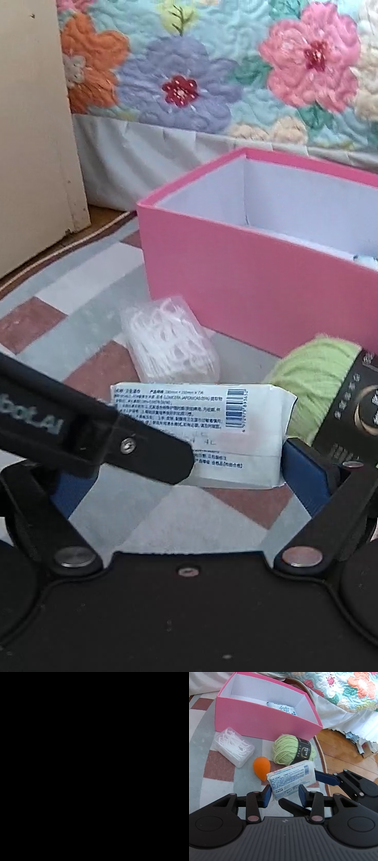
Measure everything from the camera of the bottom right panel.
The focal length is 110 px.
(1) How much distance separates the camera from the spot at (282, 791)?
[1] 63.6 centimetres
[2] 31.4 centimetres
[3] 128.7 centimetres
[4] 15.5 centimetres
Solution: [4] 15.5 centimetres
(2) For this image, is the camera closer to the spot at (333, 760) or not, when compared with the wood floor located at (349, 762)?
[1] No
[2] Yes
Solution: [2] Yes
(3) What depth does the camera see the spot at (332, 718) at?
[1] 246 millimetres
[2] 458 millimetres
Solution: [2] 458 millimetres
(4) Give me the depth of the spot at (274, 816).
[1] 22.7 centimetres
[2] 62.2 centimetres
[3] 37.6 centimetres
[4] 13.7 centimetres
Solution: [1] 22.7 centimetres
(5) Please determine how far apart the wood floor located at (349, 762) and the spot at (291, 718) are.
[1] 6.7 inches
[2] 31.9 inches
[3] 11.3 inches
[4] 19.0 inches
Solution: [4] 19.0 inches
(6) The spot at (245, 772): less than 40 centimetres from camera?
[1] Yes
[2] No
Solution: [1] Yes
